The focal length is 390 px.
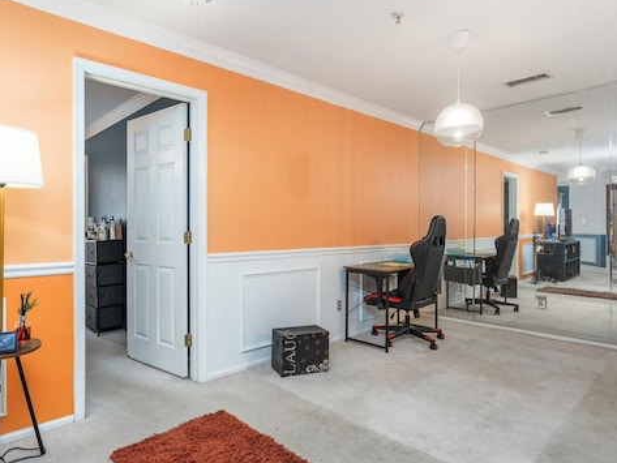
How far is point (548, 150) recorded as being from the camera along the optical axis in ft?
15.9

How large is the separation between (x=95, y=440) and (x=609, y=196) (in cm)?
489

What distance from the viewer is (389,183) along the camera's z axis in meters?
4.94

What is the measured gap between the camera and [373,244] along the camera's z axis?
15.4 feet

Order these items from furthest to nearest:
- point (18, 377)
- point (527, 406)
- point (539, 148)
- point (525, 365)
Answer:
1. point (539, 148)
2. point (525, 365)
3. point (527, 406)
4. point (18, 377)

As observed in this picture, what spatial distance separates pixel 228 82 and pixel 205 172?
793 mm

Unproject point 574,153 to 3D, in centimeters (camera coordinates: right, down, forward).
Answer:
(286, -84, 461)

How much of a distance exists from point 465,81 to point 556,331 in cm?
284

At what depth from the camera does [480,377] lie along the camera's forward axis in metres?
3.24

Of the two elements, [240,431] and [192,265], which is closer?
[240,431]

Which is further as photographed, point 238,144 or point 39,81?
point 238,144

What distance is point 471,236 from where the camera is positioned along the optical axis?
5.13 metres

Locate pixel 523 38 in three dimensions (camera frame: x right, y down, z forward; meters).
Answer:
(1.55, -1.41, 3.08)

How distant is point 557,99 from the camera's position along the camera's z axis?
4.44m

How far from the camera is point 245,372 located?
3.17 meters

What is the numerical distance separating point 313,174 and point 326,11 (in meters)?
1.57

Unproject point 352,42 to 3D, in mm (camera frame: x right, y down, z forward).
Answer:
(318, -1415, 3030)

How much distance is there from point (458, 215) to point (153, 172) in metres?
3.88

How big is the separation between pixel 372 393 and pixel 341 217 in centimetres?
192

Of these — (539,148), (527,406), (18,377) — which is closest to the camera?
(18,377)

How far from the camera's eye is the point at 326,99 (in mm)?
4053

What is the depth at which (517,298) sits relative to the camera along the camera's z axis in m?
4.88
